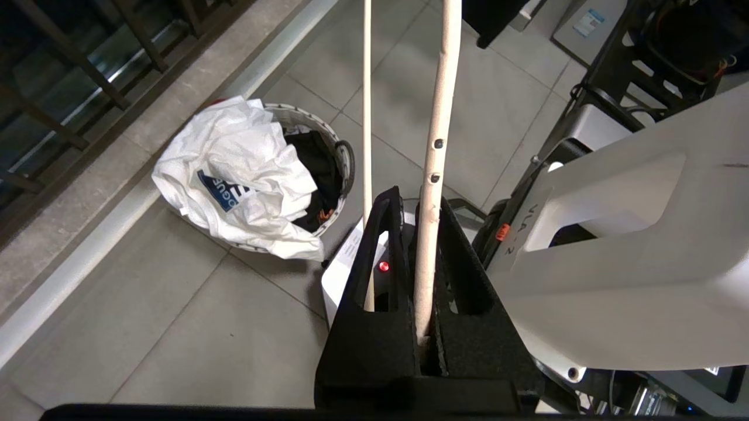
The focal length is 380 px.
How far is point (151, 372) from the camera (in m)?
1.11
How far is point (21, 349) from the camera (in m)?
1.01
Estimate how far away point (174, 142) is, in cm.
83.2
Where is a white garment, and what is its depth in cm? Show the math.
Position in the image: (227, 151)
Endpoints: (193, 116), (283, 258)
Span in pixels = √((283 − 193)² + (258 − 116)²) = 168 px
Physical span ≈ 37.4 cm
Depth = focal length × physical span / span in pixels = 380 × 37.4 / 168 = 84.6 cm
